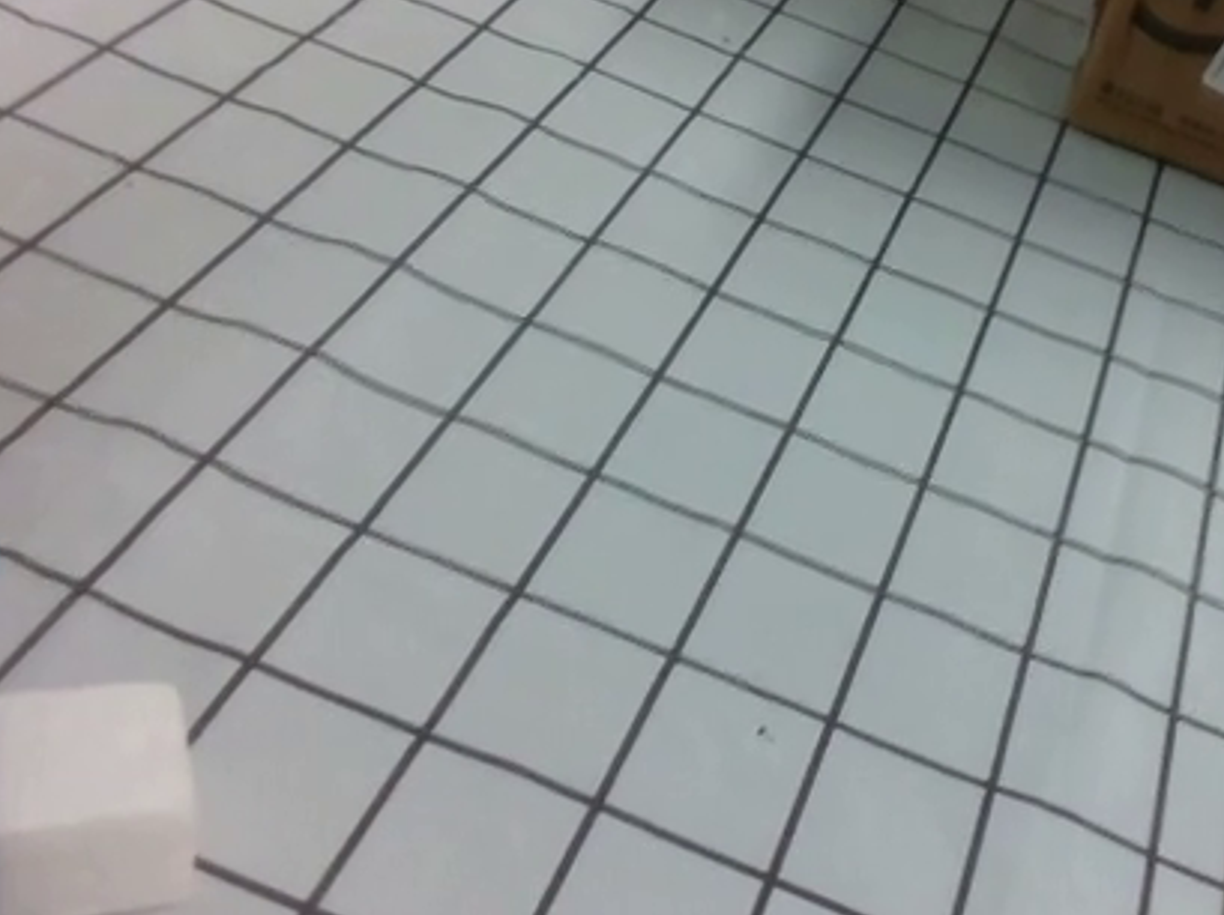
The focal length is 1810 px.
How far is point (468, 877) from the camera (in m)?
0.37
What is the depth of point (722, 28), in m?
0.72
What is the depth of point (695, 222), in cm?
59.8
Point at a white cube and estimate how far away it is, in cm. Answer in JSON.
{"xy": [88, 811], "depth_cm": 33.3}
